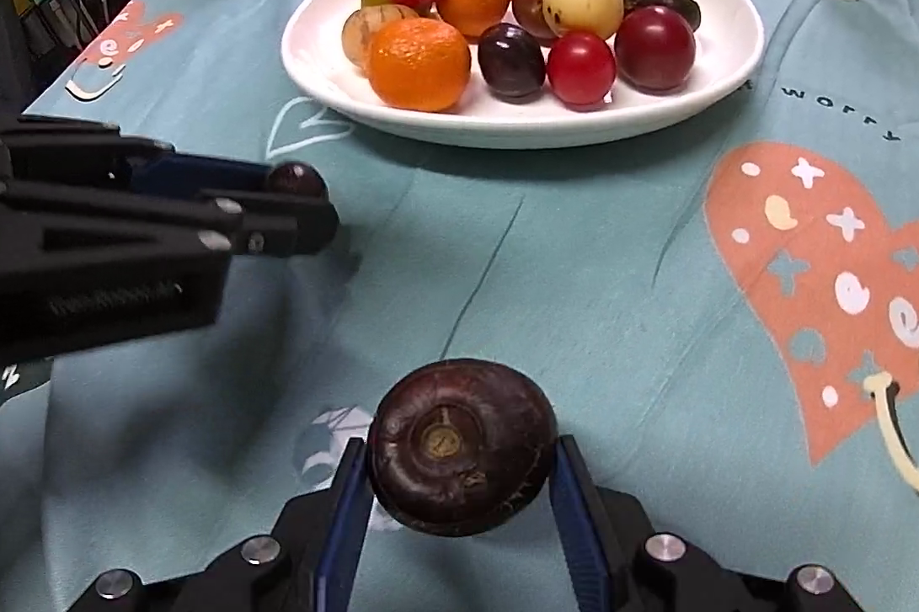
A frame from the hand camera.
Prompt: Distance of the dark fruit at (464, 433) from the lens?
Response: 4.3 in

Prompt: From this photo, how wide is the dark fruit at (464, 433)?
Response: 1.6 in

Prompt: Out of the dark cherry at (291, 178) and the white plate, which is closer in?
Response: the dark cherry

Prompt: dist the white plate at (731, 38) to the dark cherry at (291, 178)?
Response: 8.7 in

